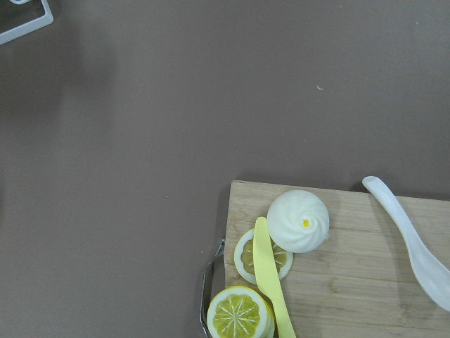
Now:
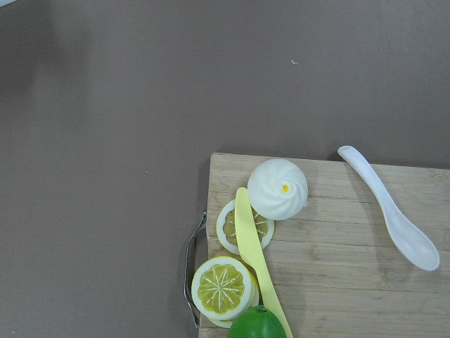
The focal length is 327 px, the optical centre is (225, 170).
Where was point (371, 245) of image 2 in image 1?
[393, 280]
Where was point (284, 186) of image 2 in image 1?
[305, 221]
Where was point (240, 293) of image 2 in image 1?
[255, 323]
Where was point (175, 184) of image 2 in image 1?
[195, 208]
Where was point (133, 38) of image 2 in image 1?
[158, 61]
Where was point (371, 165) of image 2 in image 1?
[397, 198]
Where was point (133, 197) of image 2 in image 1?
[154, 220]
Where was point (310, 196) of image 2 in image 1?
[331, 227]
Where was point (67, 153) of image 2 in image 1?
[92, 175]
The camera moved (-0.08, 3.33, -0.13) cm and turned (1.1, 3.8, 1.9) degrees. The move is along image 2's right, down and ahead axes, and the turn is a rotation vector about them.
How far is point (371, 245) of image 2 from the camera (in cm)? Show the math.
Same point in image 1: (393, 280)
Lens distortion: small
Without the rotation = (393, 280) rotated by (-1.1, -3.8, -1.9) degrees = (371, 278)
Shift in y = 278 - 245 = 33 px
Pixels from centre = 278 - 170 = 108 px
Depth = (focal length · move down - pixels from centre · move ahead) / shift = (327 · 3.33 - 108 · (-0.13)) / 33 = (1088.91 - (-14.04)) / 33 = 1102.95 / 33 = 33.4 cm
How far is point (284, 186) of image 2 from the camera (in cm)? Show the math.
Same point in image 1: (305, 221)
Lens distortion: small
Without the rotation = (305, 221) rotated by (-1.1, -3.8, -1.9) degrees = (284, 224)
Shift in y = 224 - 186 = 38 px
Pixels from centre = 224 - 170 = 54 px
Depth = (focal length · move down - pixels from centre · move ahead) / shift = (327 · 3.33 - 54 · (-0.13)) / 38 = (1088.91 - (-7.02)) / 38 = 1095.93 / 38 = 28.8 cm
